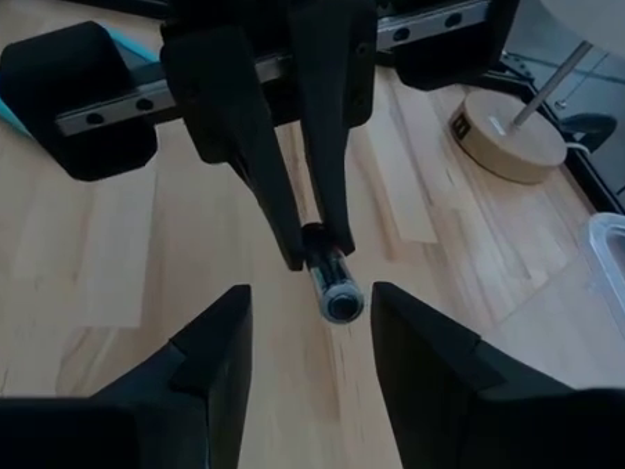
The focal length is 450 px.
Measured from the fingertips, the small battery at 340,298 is 1.3 cm away.
